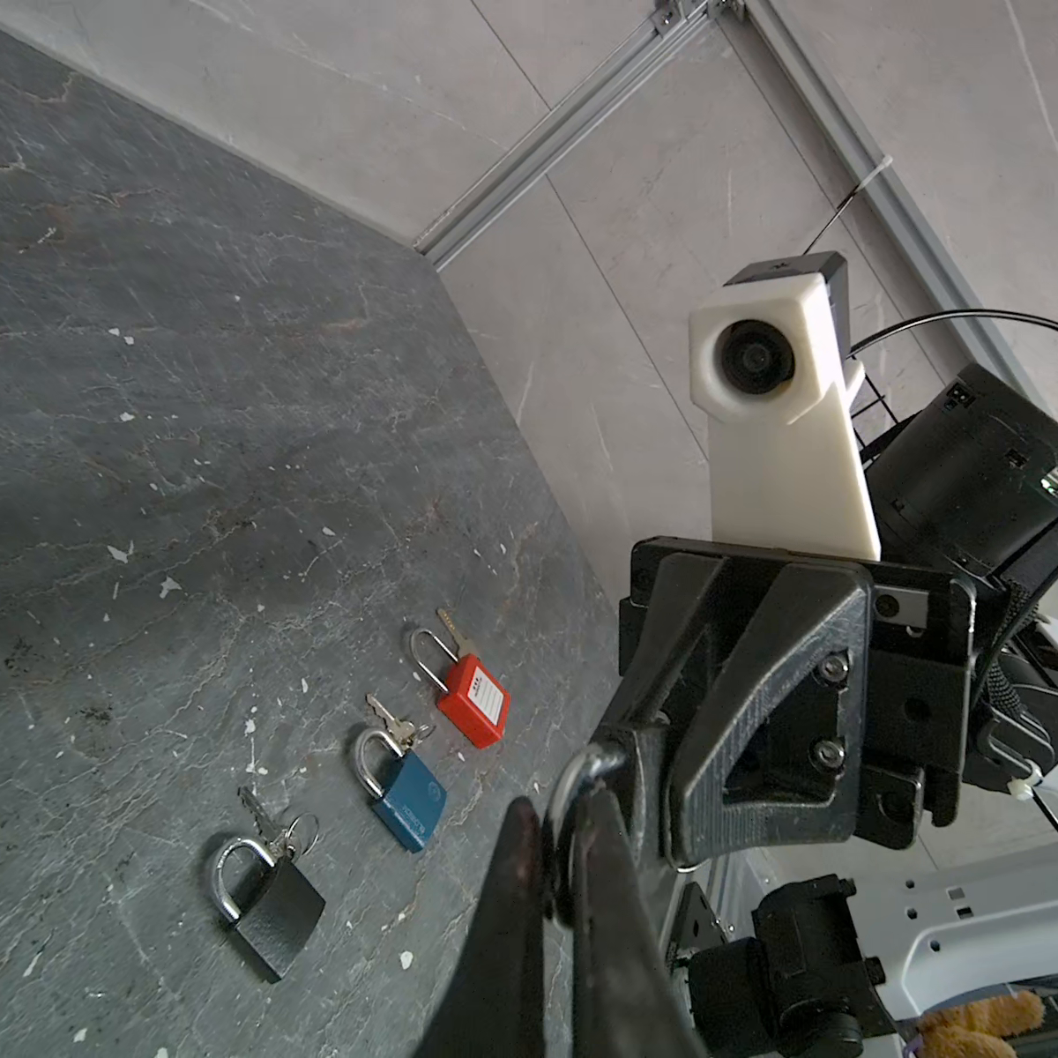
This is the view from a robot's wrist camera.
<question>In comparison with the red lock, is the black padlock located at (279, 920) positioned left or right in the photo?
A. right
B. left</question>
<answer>B</answer>
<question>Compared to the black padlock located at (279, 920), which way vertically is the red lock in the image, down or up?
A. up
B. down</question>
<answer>A</answer>
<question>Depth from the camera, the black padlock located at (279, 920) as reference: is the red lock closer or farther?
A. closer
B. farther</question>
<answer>B</answer>
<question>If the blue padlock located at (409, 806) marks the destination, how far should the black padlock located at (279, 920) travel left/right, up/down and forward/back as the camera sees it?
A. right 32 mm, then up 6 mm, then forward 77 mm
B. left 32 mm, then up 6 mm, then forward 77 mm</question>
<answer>A</answer>
